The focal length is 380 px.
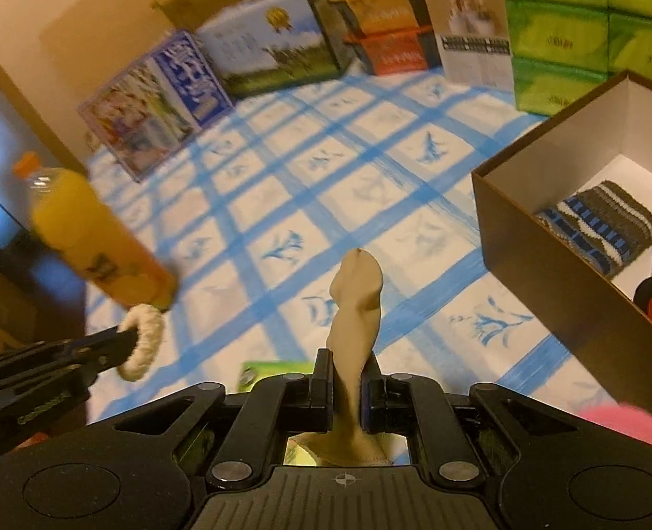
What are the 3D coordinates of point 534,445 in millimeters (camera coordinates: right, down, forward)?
(38, 34, 59)

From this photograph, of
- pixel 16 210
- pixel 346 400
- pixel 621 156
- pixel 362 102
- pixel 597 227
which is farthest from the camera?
pixel 16 210

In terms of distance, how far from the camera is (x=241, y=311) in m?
0.441

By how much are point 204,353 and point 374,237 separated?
9.24 inches

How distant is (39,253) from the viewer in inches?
92.64

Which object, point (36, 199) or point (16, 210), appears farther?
point (16, 210)

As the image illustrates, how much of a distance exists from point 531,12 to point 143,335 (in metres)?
0.514

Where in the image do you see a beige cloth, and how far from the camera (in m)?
(356, 301), 0.137 m

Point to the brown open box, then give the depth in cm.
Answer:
(553,281), 24.2 cm

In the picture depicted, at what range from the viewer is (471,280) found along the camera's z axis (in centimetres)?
35.1

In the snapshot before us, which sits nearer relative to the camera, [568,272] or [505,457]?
[505,457]

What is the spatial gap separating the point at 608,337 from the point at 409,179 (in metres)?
0.313

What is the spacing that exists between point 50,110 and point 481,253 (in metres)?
1.713

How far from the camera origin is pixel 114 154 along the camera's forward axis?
73.0 cm

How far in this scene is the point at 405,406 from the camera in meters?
0.091

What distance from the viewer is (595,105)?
0.937ft

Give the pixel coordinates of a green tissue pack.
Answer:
(268,372)

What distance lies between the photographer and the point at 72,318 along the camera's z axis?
1645mm

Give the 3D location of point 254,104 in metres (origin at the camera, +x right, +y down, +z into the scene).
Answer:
(-0.159, -0.350, 0.789)

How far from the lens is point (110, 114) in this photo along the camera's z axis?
679mm
